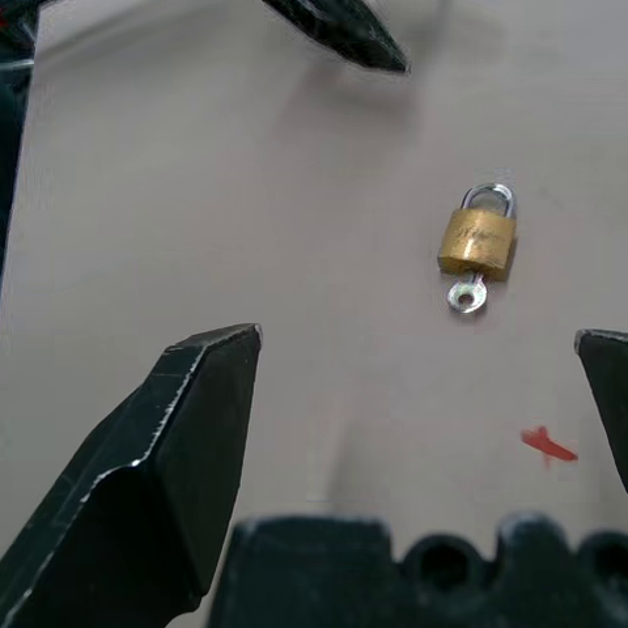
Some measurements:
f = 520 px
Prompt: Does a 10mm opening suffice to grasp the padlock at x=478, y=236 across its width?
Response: nope

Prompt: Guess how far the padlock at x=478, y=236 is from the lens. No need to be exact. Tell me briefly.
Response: Measured from the camera, the padlock at x=478, y=236 is 180mm away.

